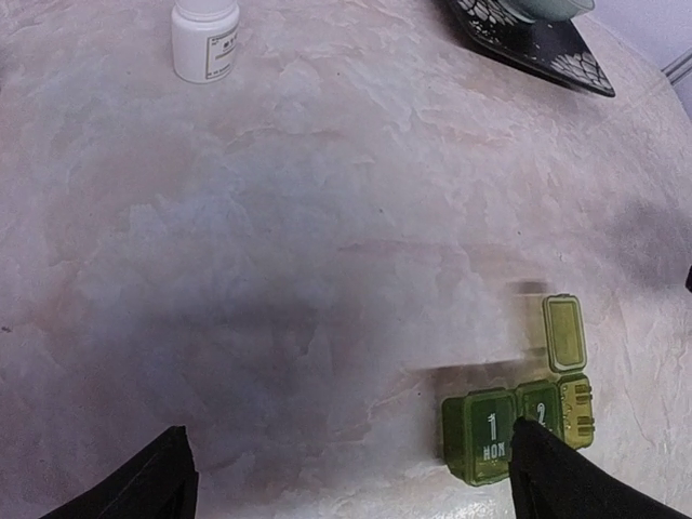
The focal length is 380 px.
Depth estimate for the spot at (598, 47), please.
Depth: 389 millimeters.
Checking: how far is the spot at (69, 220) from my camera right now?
The camera is 139 millimeters from the spot at (69, 220).
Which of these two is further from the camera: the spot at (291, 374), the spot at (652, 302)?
The spot at (652, 302) is the farther one.
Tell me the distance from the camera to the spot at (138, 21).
182 millimeters from the camera.
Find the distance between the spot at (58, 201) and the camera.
About 139 millimeters.
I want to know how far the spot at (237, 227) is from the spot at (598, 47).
I'd say 533 millimeters.
